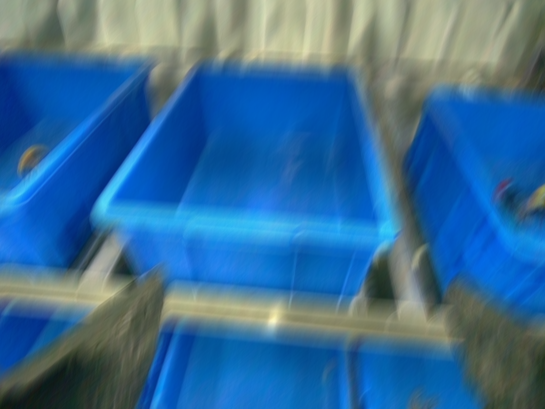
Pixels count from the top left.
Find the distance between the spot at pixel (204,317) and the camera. approximately 18.8in
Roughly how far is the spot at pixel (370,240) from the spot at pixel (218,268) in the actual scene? approximately 7.8in
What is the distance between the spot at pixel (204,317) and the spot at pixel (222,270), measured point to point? approximately 3.3in
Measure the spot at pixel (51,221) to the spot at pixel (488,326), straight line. approximately 20.8in
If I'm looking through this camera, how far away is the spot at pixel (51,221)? approximately 18.4in
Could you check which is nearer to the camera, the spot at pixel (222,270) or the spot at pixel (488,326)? the spot at pixel (488,326)
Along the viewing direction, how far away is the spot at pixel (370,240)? approximately 14.4in
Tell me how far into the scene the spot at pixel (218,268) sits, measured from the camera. approximately 17.5in
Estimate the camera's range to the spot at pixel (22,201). approximately 15.8in
